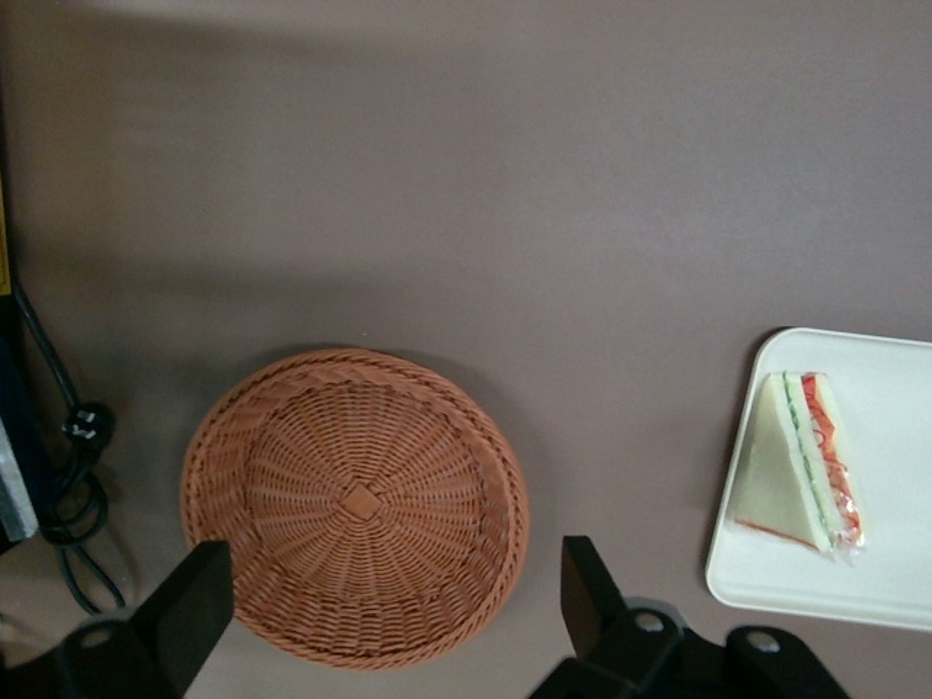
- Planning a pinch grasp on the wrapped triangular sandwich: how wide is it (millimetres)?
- Roughly 86 mm.
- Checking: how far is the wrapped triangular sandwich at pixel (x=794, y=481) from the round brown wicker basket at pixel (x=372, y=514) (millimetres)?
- Roughly 353 mm in a straight line.
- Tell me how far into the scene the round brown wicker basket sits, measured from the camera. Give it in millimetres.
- About 514 mm.
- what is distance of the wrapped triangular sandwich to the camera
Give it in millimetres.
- The camera is 435 mm from the wrapped triangular sandwich.
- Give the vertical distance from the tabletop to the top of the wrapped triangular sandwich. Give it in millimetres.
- Its top is 100 mm up.
